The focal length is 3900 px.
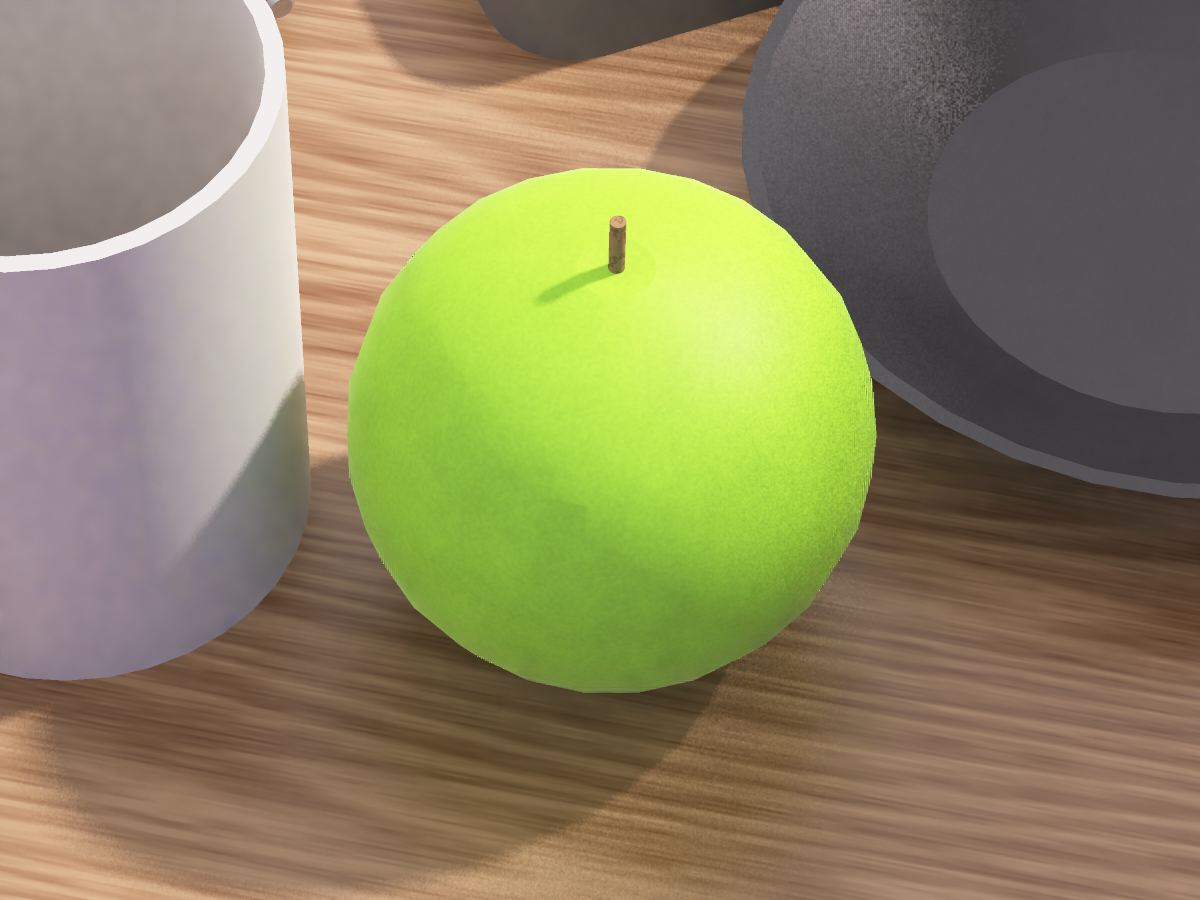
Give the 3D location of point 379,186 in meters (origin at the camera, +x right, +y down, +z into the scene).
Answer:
(-0.039, -0.047, 0.694)

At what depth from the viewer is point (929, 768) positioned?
0.62m

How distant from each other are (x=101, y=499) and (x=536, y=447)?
69 mm

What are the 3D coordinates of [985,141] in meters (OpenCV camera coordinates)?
(0.069, -0.055, 0.698)

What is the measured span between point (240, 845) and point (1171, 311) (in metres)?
0.19

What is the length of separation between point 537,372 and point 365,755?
79 millimetres

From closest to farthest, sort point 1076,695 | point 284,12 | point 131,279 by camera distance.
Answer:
point 131,279 → point 1076,695 → point 284,12

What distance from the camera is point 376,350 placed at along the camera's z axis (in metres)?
0.59

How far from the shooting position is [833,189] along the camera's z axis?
2.220ft

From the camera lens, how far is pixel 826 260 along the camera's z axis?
2.167ft

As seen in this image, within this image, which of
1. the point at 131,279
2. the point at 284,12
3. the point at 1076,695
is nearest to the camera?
the point at 131,279

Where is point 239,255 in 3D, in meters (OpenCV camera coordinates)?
(-0.053, -0.029, 0.572)

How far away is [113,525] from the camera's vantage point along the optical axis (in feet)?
1.96

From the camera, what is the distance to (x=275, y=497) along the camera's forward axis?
62.3 cm

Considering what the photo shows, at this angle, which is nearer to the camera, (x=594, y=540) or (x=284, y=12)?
(x=594, y=540)

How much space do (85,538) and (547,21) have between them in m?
0.16

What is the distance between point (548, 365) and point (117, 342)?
0.06 meters

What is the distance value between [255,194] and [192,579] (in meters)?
0.08

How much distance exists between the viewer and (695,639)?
58.8 centimetres

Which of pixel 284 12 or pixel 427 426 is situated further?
pixel 284 12

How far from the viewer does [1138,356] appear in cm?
66.7

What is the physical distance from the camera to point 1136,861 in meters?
0.61
